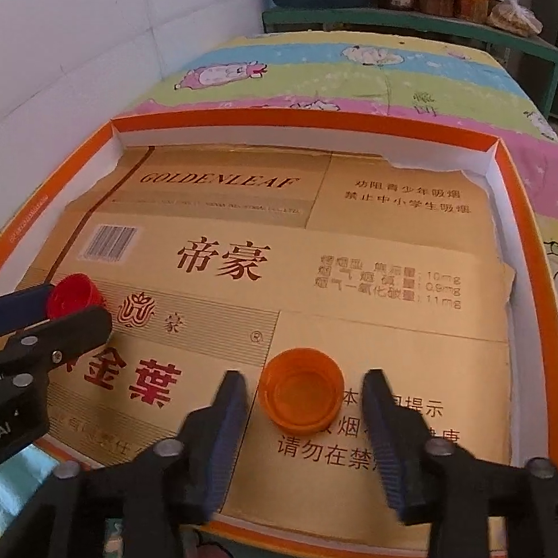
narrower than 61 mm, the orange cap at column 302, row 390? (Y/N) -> Y
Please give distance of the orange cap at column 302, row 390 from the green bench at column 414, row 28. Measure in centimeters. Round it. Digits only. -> 93
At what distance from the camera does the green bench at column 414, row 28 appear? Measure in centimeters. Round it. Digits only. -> 68
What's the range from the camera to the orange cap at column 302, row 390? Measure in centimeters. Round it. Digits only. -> 13
